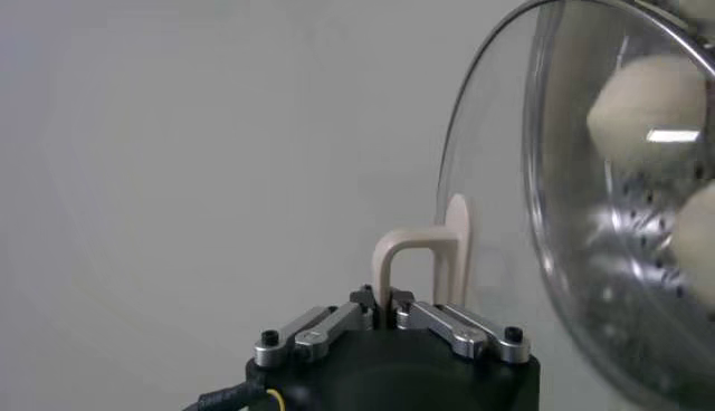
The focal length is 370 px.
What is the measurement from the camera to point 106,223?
0.59 m

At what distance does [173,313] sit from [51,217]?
0.843 ft

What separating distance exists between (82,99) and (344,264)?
0.48 metres

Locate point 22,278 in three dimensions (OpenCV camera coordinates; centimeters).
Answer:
(-58.6, 12.1, 63.0)

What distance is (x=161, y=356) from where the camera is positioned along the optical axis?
62.8 centimetres

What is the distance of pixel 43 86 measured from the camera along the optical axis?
1.850 feet

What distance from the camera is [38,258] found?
24.41 inches

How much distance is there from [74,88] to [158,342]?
0.43 meters

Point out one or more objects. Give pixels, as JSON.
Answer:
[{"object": "glass", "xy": [503, 168]}]

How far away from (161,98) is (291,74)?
0.676 feet

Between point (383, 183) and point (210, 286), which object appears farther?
point (210, 286)

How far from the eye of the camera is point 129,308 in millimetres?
617

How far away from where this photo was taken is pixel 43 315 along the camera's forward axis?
63.8cm

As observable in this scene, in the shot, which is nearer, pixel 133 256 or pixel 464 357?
pixel 464 357

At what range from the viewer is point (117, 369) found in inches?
25.26

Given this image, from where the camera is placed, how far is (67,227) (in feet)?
1.98

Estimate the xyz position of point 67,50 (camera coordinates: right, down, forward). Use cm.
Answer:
(-44.6, -24.0, 55.2)

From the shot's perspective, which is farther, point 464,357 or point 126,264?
point 126,264
